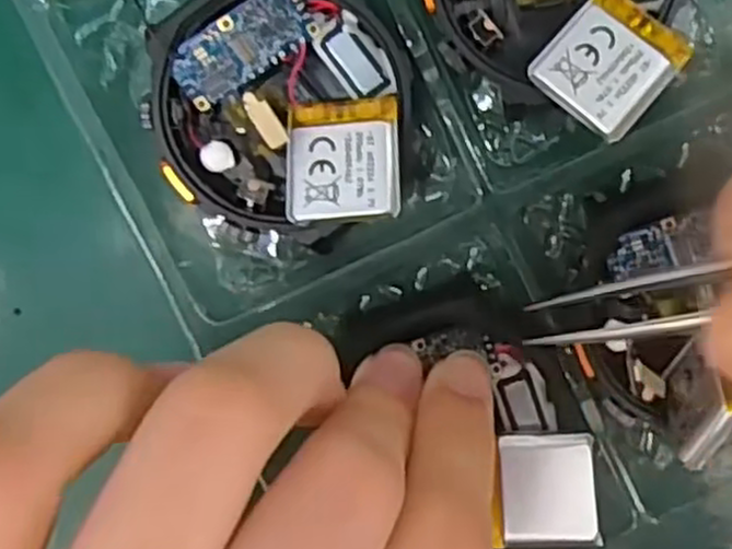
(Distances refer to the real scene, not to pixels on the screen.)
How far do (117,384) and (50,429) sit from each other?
0.011m

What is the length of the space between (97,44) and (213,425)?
0.088 m

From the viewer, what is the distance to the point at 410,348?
168 millimetres

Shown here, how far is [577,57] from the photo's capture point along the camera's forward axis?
143 millimetres

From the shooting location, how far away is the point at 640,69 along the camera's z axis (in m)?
0.141

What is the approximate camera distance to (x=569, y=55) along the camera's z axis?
143mm

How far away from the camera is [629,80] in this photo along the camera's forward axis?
14.1 cm

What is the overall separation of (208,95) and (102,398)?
6.6 cm

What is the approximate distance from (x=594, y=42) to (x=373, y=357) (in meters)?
0.074

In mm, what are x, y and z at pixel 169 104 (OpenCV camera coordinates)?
(-36, -33, 157)

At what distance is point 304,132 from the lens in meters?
0.154

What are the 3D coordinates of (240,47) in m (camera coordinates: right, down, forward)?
(-0.023, -0.043, 0.154)

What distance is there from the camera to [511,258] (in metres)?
0.169

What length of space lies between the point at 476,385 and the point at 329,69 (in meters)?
0.067

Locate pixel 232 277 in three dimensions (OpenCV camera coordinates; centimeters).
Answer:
(-2.6, 0.0, 17.2)

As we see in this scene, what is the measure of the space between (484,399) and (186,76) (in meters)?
0.083

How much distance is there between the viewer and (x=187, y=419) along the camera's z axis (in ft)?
0.360

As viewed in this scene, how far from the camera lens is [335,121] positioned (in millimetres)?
153
